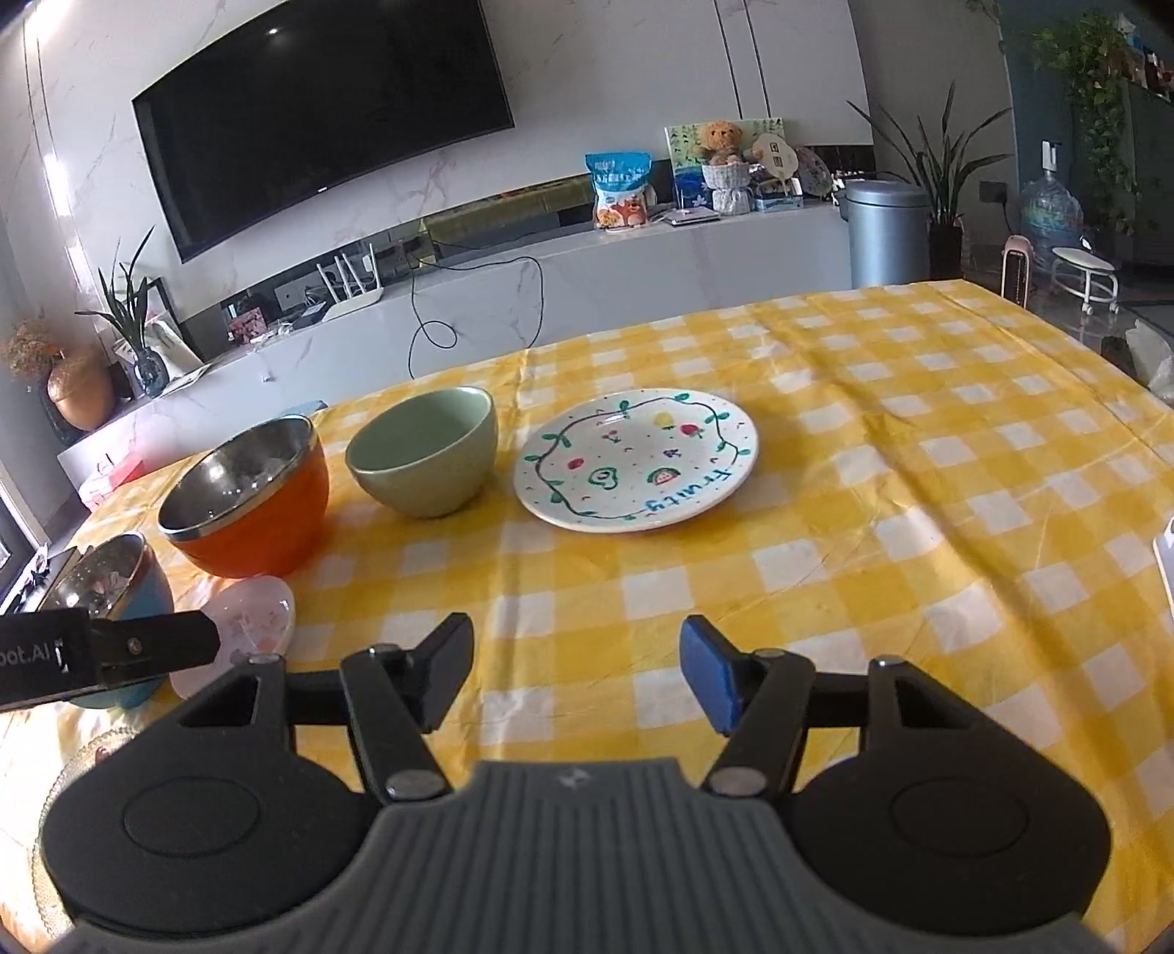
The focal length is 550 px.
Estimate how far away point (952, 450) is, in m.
0.258
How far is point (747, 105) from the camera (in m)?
1.272
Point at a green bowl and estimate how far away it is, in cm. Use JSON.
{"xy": [450, 461], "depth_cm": 27.9}
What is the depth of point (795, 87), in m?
1.227
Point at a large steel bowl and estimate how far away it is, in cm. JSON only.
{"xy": [246, 511], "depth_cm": 25.4}
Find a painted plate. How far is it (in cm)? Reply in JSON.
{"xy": [646, 459], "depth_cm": 30.7}
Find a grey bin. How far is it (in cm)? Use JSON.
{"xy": [886, 216], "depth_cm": 107.5}
